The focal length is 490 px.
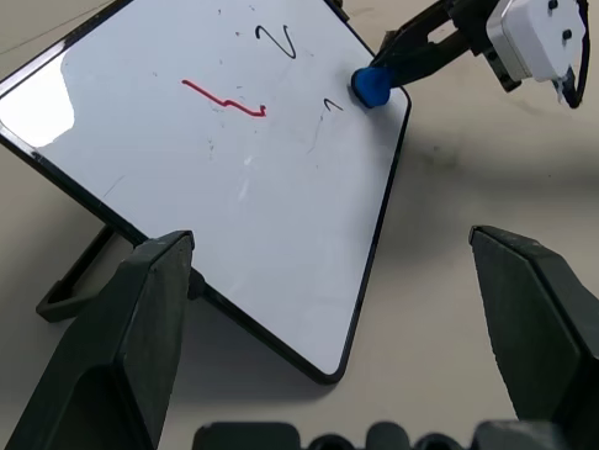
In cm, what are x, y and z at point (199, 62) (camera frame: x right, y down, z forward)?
(-5.7, -9.4, 28.0)

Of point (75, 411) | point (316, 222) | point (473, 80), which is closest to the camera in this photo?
point (75, 411)

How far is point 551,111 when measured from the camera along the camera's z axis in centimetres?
44.5

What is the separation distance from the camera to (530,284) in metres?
0.093

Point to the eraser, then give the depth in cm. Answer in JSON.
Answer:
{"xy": [371, 81], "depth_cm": 37.8}

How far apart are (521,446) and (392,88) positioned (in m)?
0.360

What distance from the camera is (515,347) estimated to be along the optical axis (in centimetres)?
9.9

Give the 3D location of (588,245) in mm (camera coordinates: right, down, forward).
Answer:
(196, 14, 329)

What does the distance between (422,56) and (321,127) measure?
96 millimetres

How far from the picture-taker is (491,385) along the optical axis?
0.823 feet

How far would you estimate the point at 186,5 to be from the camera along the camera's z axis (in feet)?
0.957

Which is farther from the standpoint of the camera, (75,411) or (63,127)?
(63,127)

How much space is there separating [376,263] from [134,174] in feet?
0.537

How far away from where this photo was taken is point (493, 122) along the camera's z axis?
43.1cm

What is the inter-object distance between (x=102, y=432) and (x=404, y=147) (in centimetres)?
35.8

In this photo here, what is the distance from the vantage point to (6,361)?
0.263m

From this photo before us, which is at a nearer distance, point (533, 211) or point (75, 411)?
point (75, 411)

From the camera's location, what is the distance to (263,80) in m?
0.313

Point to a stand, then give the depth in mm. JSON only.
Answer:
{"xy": [59, 307], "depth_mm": 267}
